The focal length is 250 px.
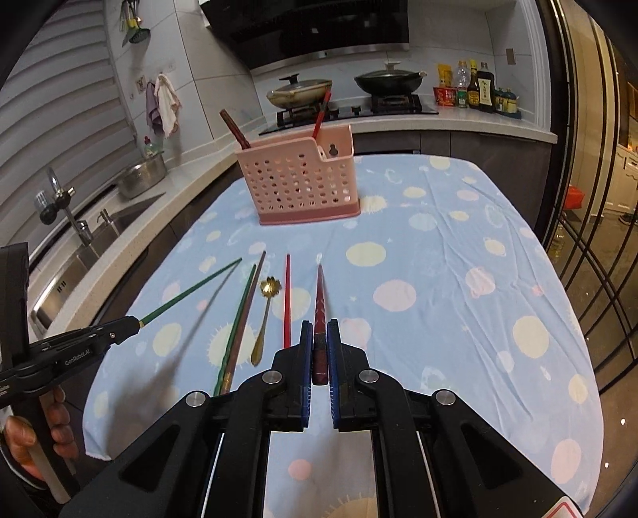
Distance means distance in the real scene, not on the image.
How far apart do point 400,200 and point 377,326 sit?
0.263 m

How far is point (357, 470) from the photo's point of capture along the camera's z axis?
0.144 m

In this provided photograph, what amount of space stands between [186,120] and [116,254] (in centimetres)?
75.0

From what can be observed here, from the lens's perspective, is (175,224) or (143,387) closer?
(143,387)

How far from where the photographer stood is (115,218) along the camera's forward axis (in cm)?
70.5

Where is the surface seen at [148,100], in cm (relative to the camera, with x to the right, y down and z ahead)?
(-75.2, -73.4, 69.0)

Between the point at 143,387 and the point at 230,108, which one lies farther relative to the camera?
the point at 230,108

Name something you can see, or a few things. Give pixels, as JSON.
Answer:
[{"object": "dark red chopstick", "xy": [320, 299]}]

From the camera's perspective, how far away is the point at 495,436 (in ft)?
0.134

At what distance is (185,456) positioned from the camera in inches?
1.52

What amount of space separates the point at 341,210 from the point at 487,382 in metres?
0.326

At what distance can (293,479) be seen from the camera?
145mm

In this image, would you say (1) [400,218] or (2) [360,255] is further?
(1) [400,218]

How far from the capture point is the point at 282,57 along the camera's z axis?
0.962m

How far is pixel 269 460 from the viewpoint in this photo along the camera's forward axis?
161 mm

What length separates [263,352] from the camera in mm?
247

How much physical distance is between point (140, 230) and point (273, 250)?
0.349 metres

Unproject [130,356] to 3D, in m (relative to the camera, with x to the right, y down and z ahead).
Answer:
(-0.277, 0.130, 0.264)
